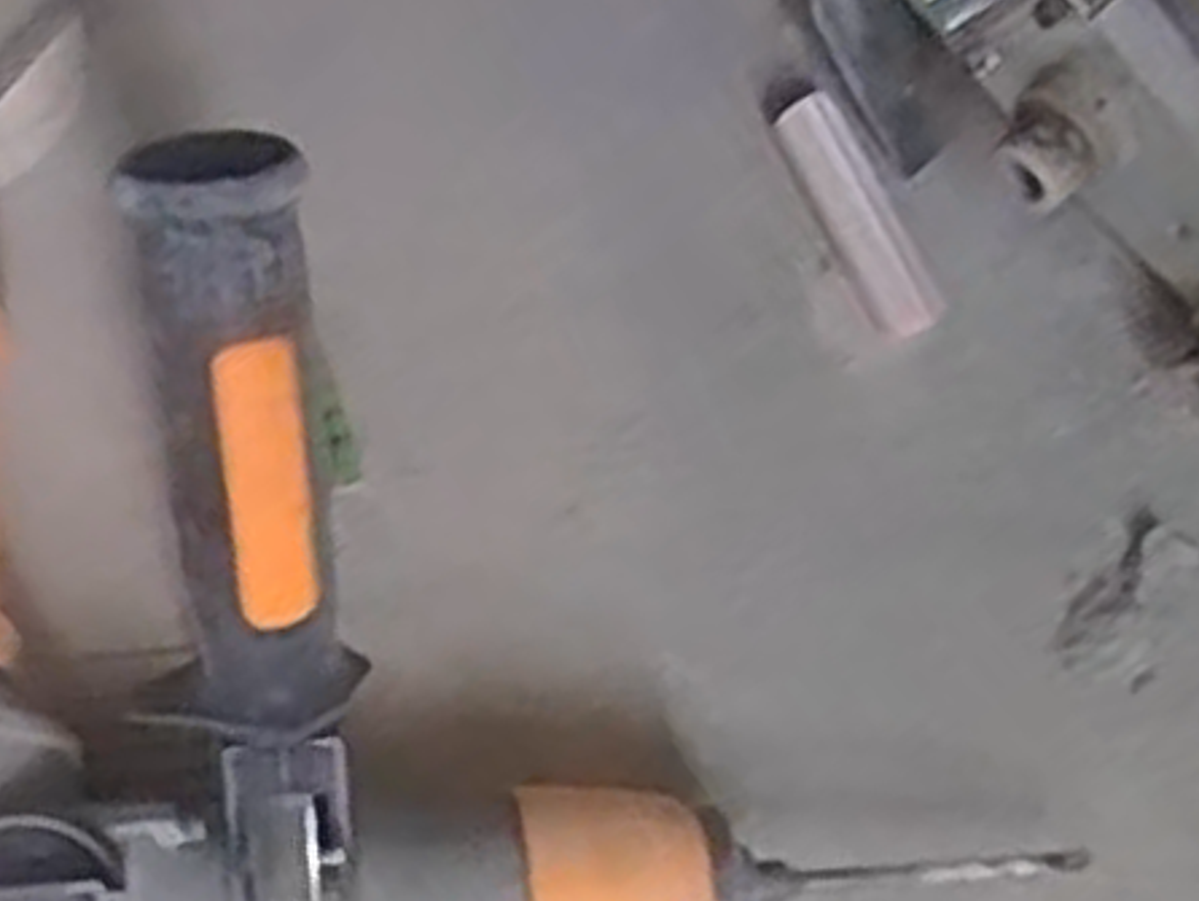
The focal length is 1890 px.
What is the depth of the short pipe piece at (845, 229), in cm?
56.4
